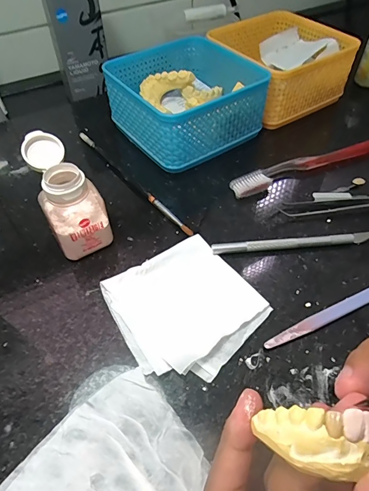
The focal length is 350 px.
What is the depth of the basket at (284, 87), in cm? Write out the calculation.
Edges: (207, 33), (360, 46)
True size parallel to the image plane ≈ 18.2 cm
Size in the image = √((360 - 207)² + (46 - 33)²) = 154 px
Depth = focal length × true size / size in the image = 350 × 18.2 / 154 = 41.4 cm
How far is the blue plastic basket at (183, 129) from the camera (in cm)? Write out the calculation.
Edges: (104, 82), (270, 82)
True size parallel to the image plane ≈ 17.5 cm
Size in the image = 270 - 104 = 166 px
Depth = focal length × true size / size in the image = 350 × 17.5 / 166 = 36.9 cm
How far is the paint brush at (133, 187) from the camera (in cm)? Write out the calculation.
Edges: (79, 134), (191, 236)
True size parallel to the image plane ≈ 14.5 cm
Size in the image = √((191 - 79)² + (236 - 134)²) = 151 px
Depth = focal length × true size / size in the image = 350 × 14.5 / 151 = 33.6 cm
